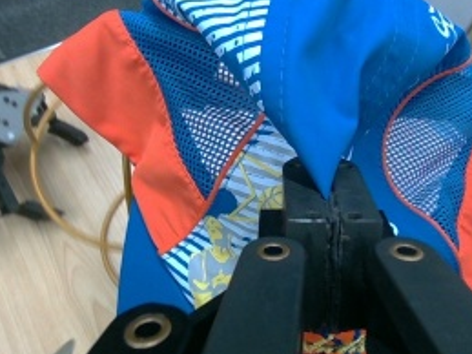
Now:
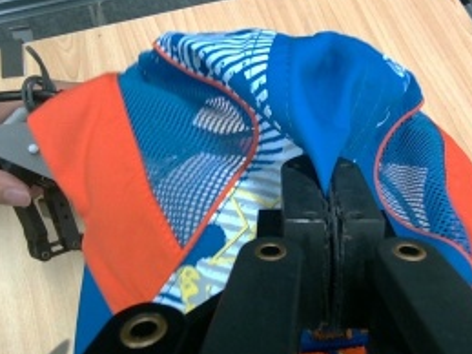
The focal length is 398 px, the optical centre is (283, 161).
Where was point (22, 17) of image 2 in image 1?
out of view
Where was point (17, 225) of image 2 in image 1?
out of view
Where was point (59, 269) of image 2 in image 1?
[3, 243]
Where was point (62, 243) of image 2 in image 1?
[2, 208]
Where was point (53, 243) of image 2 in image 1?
out of view
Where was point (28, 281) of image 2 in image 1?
out of view
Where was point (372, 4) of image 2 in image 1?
hidden
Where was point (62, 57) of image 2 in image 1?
out of view
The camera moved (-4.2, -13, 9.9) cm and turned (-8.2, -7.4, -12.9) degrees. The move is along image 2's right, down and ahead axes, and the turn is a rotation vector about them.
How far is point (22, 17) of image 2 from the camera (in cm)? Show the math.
Same point in image 1: out of view, so can't triangulate
Depth by eye: about 115.5 cm
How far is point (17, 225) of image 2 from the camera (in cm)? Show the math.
Same point in image 1: out of view, so can't triangulate
Depth by eye: about 35.0 cm
